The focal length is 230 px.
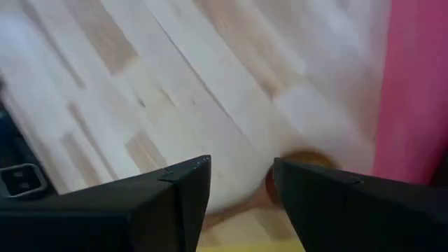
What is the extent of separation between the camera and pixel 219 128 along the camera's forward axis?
0.802 feet

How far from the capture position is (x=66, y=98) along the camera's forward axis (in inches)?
12.38

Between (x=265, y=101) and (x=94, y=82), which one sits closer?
(x=265, y=101)

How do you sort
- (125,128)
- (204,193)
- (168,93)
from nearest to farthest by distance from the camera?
(204,193) < (168,93) < (125,128)

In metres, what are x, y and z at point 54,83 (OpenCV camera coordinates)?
(-0.240, -0.062, 0.320)

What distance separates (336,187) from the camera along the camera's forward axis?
64 mm

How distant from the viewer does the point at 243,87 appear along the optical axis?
0.767ft

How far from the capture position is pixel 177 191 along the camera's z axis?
60 millimetres

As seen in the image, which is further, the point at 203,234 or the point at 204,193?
the point at 203,234

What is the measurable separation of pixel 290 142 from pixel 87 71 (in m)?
0.27

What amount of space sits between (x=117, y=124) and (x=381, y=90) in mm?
289

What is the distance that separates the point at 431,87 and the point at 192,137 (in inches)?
8.71

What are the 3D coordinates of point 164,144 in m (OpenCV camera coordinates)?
(-0.070, 0.021, 0.267)

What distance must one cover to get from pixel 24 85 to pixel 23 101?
2.4 centimetres

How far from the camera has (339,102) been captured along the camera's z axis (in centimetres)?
20.6

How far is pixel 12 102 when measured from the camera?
0.35 meters

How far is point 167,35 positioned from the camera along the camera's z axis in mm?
259
